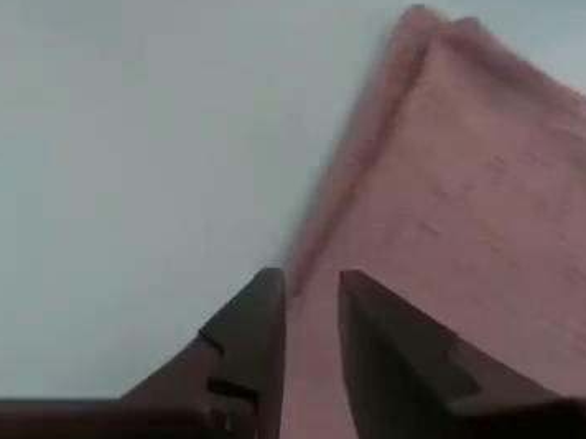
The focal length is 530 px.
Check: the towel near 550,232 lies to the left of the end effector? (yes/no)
No
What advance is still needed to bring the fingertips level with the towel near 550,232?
4 inches
